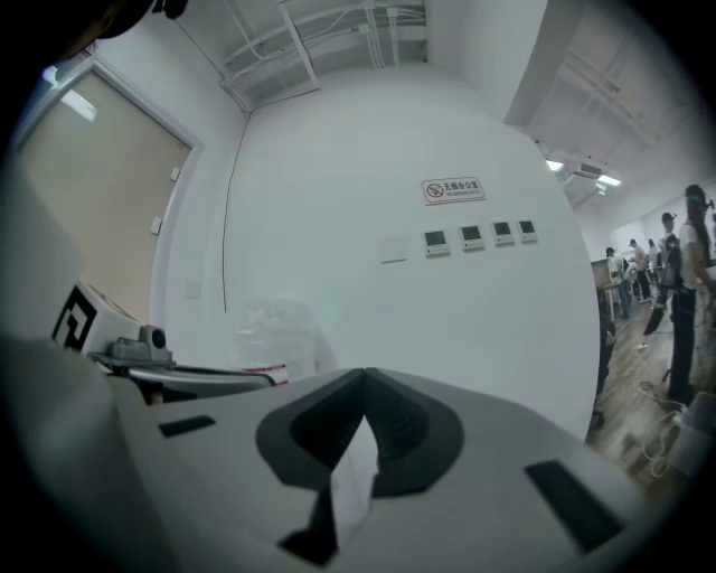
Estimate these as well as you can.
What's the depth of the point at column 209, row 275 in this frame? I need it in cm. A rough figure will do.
71 centimetres.
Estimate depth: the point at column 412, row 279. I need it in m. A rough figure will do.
0.54 metres.
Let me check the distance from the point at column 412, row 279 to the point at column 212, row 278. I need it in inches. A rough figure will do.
38 inches.
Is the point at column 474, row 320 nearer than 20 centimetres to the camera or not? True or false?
False.
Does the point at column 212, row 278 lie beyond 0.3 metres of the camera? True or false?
True.
